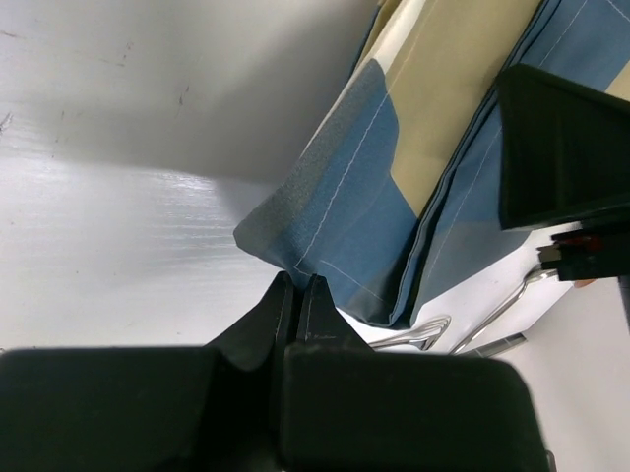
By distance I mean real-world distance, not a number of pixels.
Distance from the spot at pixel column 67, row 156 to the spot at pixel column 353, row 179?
~105 millimeters
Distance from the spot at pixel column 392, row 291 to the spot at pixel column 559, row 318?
~677 millimeters
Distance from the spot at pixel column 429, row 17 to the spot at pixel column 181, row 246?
~139 millimeters
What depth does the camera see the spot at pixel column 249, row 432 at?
~60 millimeters
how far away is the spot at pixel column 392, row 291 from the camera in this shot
~278 millimeters
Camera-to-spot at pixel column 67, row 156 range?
~118 millimeters
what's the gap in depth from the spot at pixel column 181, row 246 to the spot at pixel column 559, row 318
~612 millimeters
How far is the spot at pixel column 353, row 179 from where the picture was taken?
~167 millimeters
